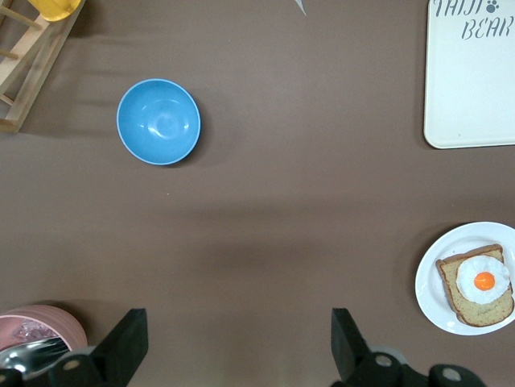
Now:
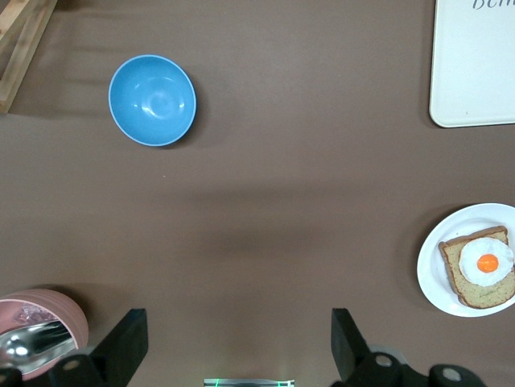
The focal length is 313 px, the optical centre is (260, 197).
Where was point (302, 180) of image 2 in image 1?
[302, 198]
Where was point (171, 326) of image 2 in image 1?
[171, 343]
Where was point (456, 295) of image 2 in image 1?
[454, 313]
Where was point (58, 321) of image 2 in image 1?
[58, 337]
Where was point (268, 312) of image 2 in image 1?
[268, 329]
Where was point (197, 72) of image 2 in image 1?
[202, 95]
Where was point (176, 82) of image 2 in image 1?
[181, 104]
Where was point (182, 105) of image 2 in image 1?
[186, 126]
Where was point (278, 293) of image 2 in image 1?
[278, 310]
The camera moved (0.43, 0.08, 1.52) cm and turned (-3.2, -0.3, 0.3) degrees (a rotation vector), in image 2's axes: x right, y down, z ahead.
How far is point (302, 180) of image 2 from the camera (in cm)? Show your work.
In image 1: (302, 198)
Lens distortion: small
Without the rotation = (302, 198) rotated by (3.2, 0.3, -0.3) degrees = (304, 180)
Disparity in x = 304 - 302 = 2 px, too small to triangulate
Depth by eye: about 55.8 cm
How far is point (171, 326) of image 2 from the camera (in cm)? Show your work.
In image 1: (171, 343)
Lens distortion: small
Without the rotation = (171, 343) rotated by (3.2, 0.3, -0.3) degrees = (176, 322)
Disparity in x = 176 - 171 = 5 px, too small to triangulate
Depth by eye: about 63.3 cm
